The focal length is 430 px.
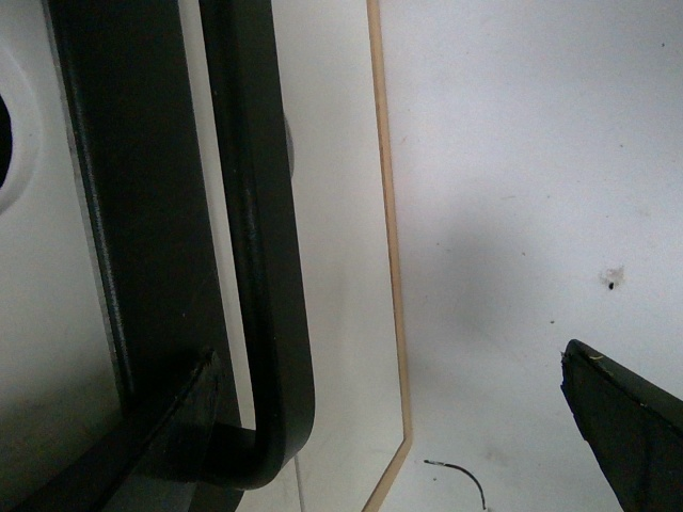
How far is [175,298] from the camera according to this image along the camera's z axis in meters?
0.10

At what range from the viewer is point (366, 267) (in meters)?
0.21

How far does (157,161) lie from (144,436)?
55mm

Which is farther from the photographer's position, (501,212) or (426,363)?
(426,363)

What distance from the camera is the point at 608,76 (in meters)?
0.19

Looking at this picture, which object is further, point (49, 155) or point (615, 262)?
point (615, 262)

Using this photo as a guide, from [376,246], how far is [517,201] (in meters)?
0.07

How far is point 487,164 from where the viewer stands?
8.49 inches

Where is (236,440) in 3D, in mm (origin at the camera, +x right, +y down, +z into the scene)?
(-23, 40, 94)

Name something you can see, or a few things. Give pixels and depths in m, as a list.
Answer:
- black bar handle (261, 213): 0.081 m

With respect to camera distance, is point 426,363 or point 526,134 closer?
point 526,134

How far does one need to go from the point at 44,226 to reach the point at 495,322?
0.21m

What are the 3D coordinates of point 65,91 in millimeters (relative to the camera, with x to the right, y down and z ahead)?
(-51, -32, 78)

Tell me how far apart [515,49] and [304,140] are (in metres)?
0.12

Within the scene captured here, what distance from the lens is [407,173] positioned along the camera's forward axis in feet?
0.78

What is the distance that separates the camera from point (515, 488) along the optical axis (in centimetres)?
23.9

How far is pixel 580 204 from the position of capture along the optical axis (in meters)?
0.20

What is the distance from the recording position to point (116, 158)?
83 mm
